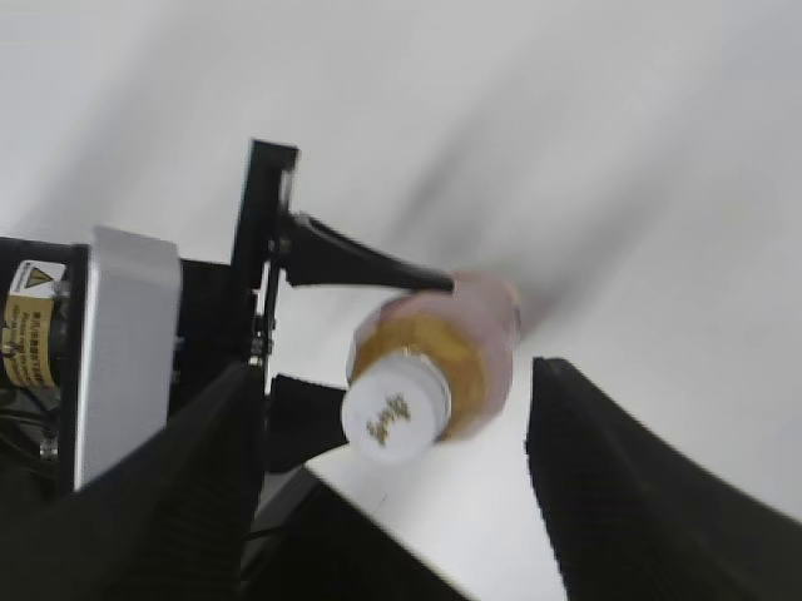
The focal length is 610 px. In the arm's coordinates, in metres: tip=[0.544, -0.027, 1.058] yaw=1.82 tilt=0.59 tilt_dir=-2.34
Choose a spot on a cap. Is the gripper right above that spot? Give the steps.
Cap: pixel (395, 406)
Where the gripper would land: (495, 362)
Error right in the picture ≈ -0.022 m
Error up in the picture ≈ -0.009 m
Picture right, in the arm's axes = (cos(yaw), sin(yaw)) = (cos(1.82), sin(1.82)) = (-0.247, 0.969)
Picture up, in the arm's axes = (-sin(yaw), cos(yaw)) = (-0.969, -0.247)
Move = error right × picture right + error up × picture up = -0.022 × (-0.247, 0.969) + (-0.009) × (-0.969, -0.247) = (0.014, -0.019) m
Goal = tip + move = (0.544, -0.027) + (0.014, -0.019) = (0.558, -0.046) m
Distance to move = √(0.014² + (-0.019)²) = 0.024 m
Lined up (within 0.02 m)? 0.024 ≥ 0.02, so no
